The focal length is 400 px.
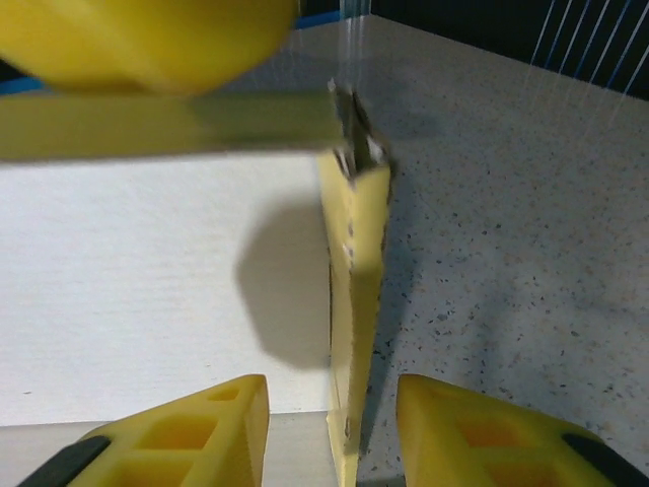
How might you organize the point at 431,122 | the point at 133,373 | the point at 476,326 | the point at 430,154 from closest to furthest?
the point at 133,373, the point at 476,326, the point at 430,154, the point at 431,122

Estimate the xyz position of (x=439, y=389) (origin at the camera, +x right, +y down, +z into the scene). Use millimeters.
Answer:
(23, 29, 81)

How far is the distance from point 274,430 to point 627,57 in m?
0.489

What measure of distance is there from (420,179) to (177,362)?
0.697 ft

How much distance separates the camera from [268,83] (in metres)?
0.417

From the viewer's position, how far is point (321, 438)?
155mm

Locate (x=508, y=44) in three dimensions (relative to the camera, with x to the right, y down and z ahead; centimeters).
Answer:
(23.1, -25.7, 49.7)

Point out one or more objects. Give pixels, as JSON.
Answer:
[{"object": "upright yellow wall", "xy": [355, 294]}]

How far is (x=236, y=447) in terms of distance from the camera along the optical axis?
0.220 ft

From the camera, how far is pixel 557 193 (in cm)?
27.1

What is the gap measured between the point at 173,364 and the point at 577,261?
0.217 metres

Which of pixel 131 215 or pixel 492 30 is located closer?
pixel 131 215

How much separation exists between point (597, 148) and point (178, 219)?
1.123 ft

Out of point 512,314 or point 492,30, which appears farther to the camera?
point 492,30

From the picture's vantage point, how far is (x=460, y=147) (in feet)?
1.039

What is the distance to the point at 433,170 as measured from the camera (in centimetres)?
29.3

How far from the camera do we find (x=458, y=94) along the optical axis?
390 mm

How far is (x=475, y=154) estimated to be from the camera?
309mm
